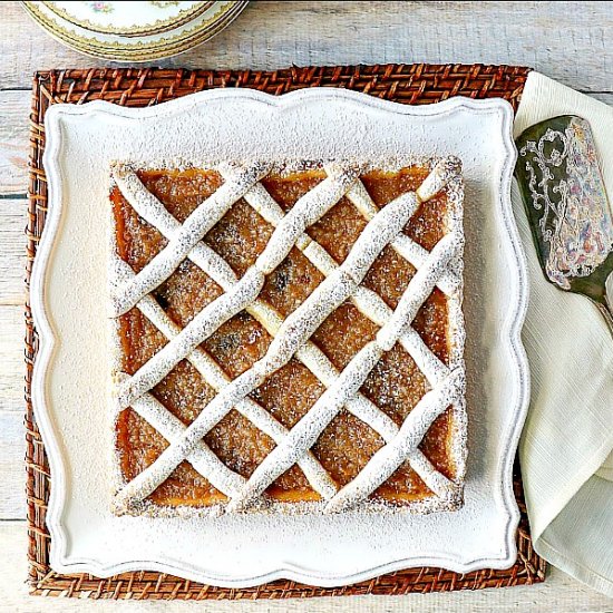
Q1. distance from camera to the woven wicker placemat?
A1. 85.4 cm

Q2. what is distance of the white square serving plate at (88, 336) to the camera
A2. 83.6 cm

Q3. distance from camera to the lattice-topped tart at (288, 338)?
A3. 79.1 cm

